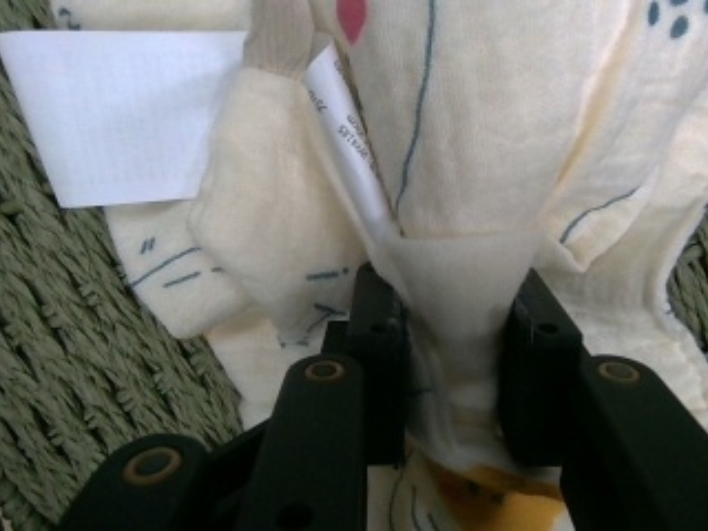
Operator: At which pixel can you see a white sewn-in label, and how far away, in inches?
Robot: column 113, row 118, 3.7 inches
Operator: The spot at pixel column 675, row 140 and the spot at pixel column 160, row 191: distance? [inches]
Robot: about 3.9 inches
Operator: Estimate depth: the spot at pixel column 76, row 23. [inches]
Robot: about 4.5 inches
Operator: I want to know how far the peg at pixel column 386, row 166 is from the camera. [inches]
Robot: no peg visible
